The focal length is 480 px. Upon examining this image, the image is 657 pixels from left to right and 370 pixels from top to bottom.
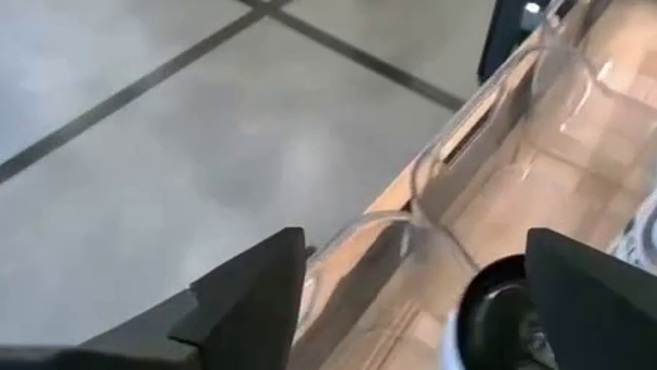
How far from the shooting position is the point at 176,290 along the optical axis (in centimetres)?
128.5

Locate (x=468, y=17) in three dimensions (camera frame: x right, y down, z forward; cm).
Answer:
(59.4, -71.1, 196.1)

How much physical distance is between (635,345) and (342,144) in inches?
59.23

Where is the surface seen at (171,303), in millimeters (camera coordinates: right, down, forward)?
(-22, 17, 73)

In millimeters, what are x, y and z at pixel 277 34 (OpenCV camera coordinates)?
(-202, -602, 1939)

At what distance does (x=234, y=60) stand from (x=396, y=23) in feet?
2.200

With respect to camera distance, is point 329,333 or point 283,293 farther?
point 329,333

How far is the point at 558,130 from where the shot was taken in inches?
15.24

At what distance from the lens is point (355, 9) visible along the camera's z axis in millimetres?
2021

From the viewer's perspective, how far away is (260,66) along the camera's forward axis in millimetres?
1825

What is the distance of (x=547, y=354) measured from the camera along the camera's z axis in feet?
0.411

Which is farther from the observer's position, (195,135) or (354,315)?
(195,135)

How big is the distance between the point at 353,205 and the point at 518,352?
1.287m

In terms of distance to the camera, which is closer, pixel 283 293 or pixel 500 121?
pixel 283 293

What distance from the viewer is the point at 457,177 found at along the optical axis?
356 millimetres

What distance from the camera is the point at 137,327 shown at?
2.61 inches

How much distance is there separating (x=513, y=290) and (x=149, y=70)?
1896mm

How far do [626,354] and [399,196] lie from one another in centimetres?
28.0

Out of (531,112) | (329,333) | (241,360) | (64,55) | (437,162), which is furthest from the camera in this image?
(64,55)

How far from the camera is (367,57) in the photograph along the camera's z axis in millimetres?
1830

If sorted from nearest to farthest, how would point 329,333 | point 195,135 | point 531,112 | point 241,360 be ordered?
point 241,360
point 329,333
point 531,112
point 195,135

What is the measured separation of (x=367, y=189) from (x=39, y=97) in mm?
1216

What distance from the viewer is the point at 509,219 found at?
339mm
